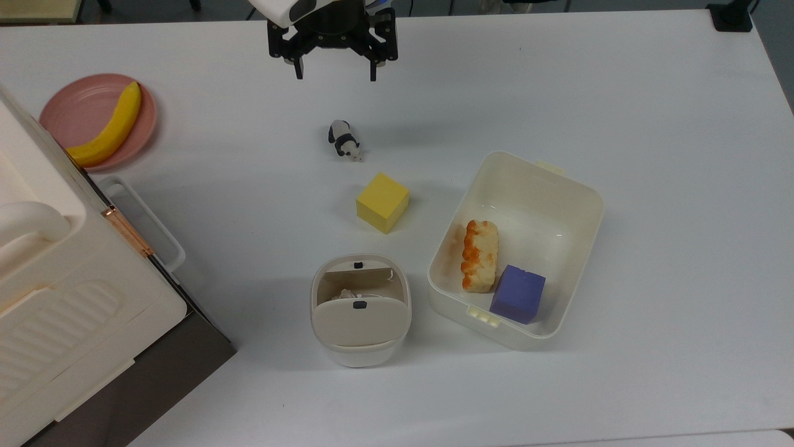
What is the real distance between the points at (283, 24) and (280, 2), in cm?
1.9
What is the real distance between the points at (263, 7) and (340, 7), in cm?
8.4
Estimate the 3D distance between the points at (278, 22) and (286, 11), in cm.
1.3
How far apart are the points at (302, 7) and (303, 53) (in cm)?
13.4
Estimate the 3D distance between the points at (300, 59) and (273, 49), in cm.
4.8
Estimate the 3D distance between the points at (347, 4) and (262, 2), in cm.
9.2
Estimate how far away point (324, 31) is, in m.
0.583
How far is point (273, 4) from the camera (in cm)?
50.1
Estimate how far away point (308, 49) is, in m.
0.641
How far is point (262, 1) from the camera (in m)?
0.505
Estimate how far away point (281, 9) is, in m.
0.501
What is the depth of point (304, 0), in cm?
50.9
